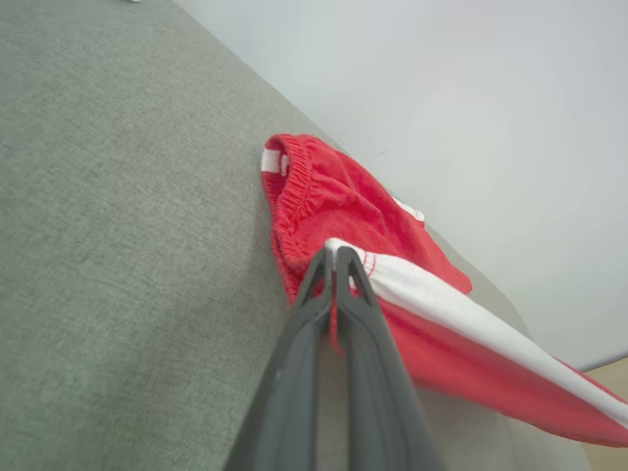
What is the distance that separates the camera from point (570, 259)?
0.797 m

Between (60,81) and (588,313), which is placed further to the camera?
(588,313)

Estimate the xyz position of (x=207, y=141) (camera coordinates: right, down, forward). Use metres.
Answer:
(-0.076, -0.068, 0.235)

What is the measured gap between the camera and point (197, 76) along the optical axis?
0.279 meters

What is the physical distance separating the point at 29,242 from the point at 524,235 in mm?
893

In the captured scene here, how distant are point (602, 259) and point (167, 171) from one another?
3.465ft

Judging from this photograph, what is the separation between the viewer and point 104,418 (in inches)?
4.66

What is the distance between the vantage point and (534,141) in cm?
61.4

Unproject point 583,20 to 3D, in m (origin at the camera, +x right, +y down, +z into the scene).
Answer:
(0.438, -0.351, 0.483)

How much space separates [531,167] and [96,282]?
77.1cm

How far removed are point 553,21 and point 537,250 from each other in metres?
0.520

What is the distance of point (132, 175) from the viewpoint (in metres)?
0.178

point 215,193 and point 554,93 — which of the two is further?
point 554,93

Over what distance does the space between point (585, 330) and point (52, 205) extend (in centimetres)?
137.1

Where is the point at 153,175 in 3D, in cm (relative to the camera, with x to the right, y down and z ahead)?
(-9.2, -3.4, 18.7)

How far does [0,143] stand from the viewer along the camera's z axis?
14.2 cm

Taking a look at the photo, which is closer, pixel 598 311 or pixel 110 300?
pixel 110 300

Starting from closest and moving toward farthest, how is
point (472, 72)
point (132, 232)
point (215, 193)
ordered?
point (132, 232) → point (215, 193) → point (472, 72)

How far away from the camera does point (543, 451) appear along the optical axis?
34.7cm

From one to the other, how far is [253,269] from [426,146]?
1.781ft

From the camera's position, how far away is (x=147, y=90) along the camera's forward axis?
0.736 ft

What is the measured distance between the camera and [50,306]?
12.5cm

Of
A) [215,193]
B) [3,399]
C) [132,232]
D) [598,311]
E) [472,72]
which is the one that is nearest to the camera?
[3,399]
